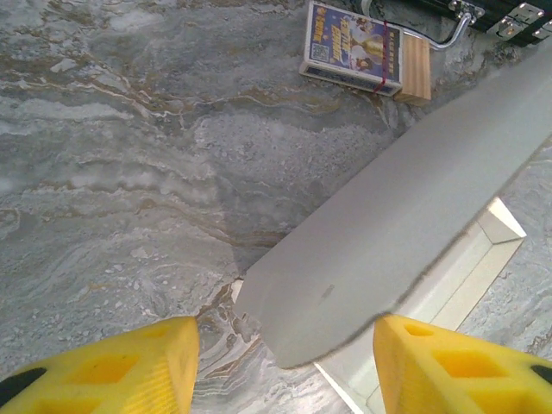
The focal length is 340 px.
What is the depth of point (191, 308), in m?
0.23
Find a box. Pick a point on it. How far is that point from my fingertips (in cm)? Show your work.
Where the fingertips would meet: pixel (284, 334), depth ≈ 9.3 cm
Box: pixel (354, 51), depth ≈ 28.0 cm
Ahead = object depth - fingertip depth = 28.0 - 9.3 = 18.7 cm
Right of the fingertips ≈ 6.0 cm
Down from the fingertips ≈ -16.5 cm
Distance = √(ahead² + right² + down²) = √(18.7² + 6.0² + (-16.5)²) = 25.7 cm
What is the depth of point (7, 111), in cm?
22.1
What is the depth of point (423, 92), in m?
0.30
